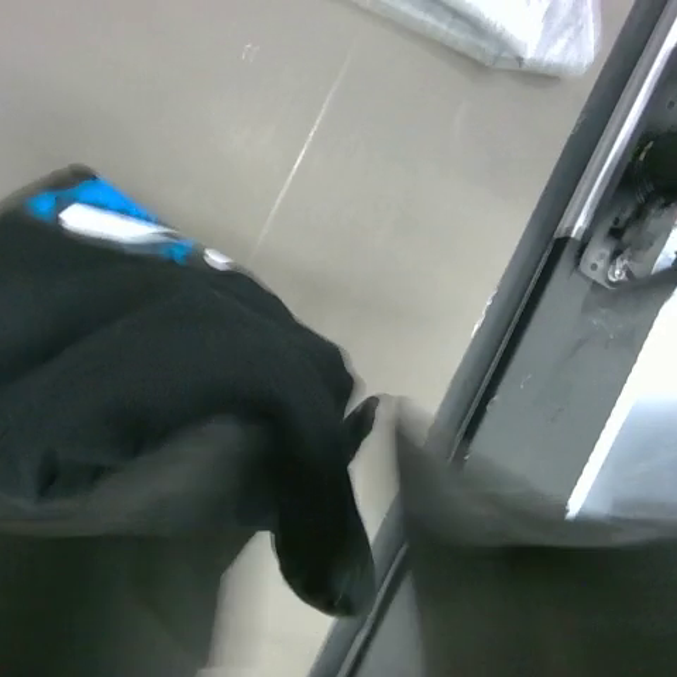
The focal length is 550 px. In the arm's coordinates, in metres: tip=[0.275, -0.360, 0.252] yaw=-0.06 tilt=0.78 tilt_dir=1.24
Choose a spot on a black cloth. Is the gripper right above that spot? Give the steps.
Black cloth: pixel (76, 320)
Where the gripper would land: (229, 326)
Offset right in the picture ≈ -0.080 m
Offset up in the picture ≈ 0.015 m
Picture right, in the arm's axes = (cos(yaw), sin(yaw)) = (cos(-0.06), sin(-0.06)) = (0.998, -0.060)
Picture up, in the arm's axes = (-sin(yaw), cos(yaw)) = (0.060, 0.998)
Move = offset right × picture right + offset up × picture up = -0.080 × (0.998, -0.060) + 0.015 × (0.060, 0.998) = (-0.079, 0.020) m
Target = tip + move = (0.275, -0.360) + (-0.079, 0.020) = (0.196, -0.340) m
Distance to move = √((-0.079)² + 0.020²) = 0.081 m
Lined up (within 0.02 m)? 0.081 ≥ 0.02, so no
